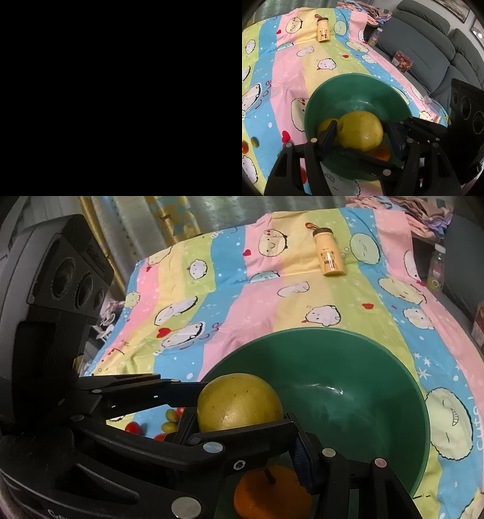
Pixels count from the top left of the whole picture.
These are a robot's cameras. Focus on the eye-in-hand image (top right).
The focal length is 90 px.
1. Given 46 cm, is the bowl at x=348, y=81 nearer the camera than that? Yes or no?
Yes
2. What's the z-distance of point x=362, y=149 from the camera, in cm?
8.5 cm
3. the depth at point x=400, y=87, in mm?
390 mm
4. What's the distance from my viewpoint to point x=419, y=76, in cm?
54.7 cm
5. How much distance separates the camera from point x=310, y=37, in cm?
36.8 cm
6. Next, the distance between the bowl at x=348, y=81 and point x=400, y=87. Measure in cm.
27.7 cm
